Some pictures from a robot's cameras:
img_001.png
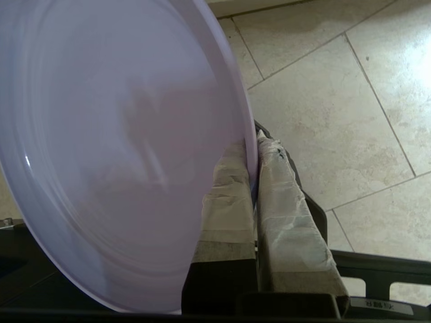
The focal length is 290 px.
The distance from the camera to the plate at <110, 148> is 19 centimeters.
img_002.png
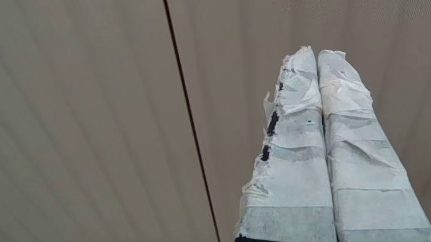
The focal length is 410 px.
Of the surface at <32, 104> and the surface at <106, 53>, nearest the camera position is the surface at <106, 53>.
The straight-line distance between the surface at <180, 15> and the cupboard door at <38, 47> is 15 centimeters.
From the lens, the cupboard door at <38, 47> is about 41 centimeters away.
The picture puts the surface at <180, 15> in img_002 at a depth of 35 centimeters.
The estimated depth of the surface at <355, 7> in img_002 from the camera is 32 centimeters.
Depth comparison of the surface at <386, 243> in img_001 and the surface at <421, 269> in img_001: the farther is the surface at <386, 243> in img_001.
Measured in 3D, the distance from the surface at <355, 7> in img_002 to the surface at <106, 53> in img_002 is 23 centimeters.
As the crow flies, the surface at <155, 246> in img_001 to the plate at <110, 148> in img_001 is 7 centimeters.
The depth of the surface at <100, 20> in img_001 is 16 centimeters.
